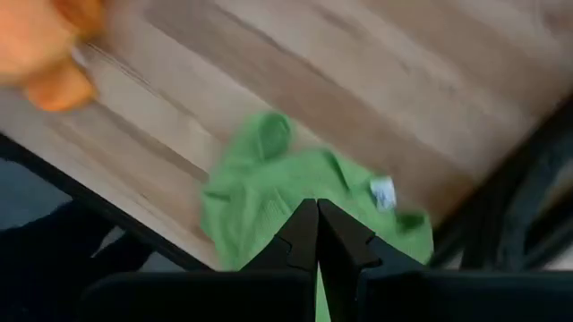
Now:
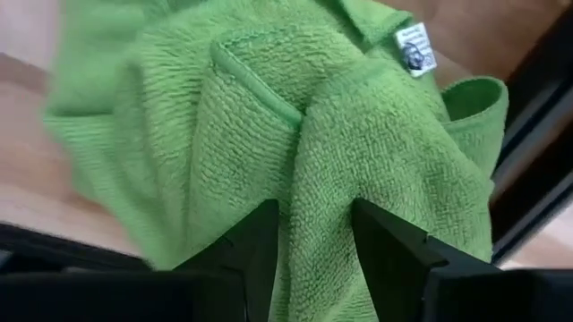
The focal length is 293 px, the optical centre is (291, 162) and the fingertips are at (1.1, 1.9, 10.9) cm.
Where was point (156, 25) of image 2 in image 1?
[258, 169]
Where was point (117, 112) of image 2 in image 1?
[231, 201]
